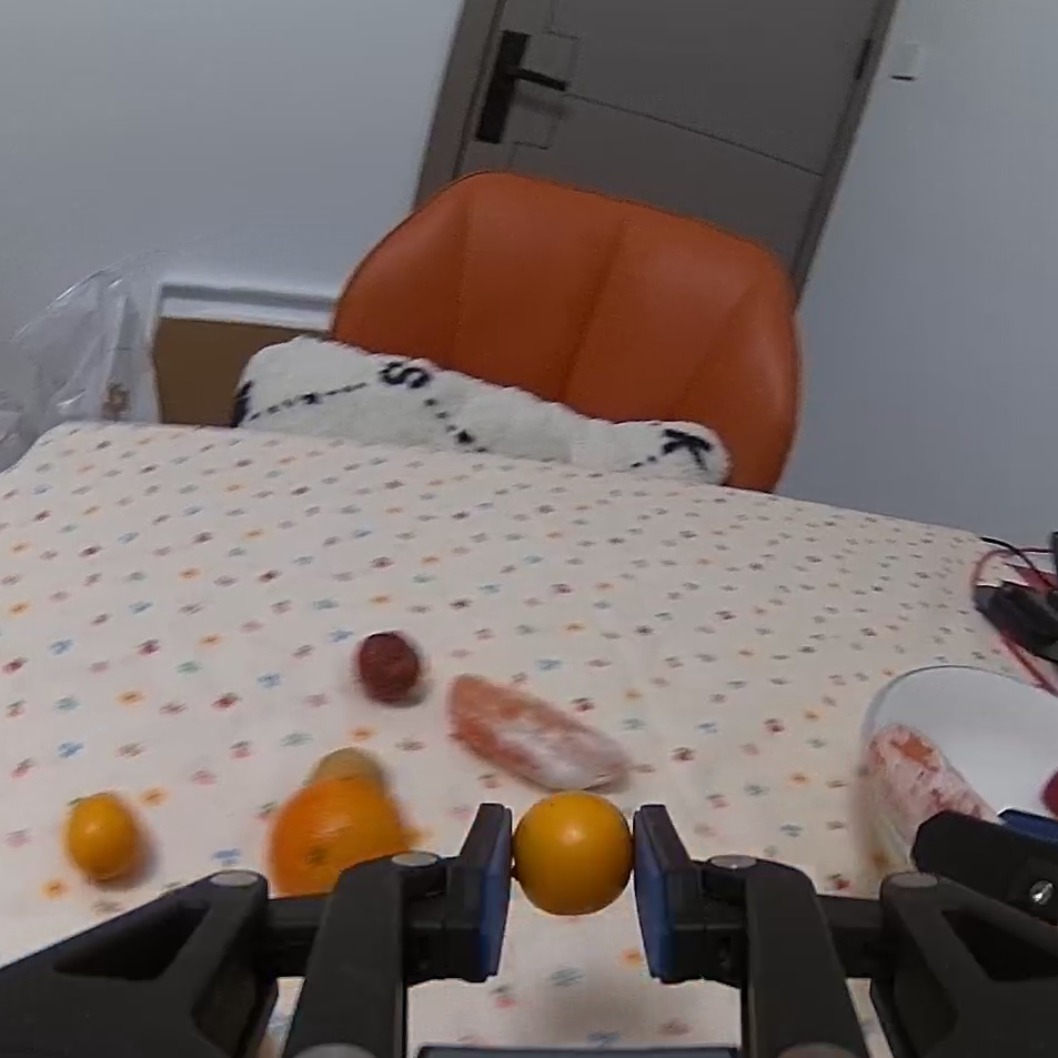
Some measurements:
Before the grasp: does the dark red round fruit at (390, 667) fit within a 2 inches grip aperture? yes
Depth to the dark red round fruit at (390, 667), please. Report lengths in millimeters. about 302 millimeters
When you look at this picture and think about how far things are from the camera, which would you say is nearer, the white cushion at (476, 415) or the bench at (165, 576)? the bench
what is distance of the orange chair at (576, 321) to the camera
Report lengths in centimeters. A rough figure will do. about 83 centimeters
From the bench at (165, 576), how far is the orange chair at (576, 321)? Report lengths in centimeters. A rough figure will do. about 61 centimeters
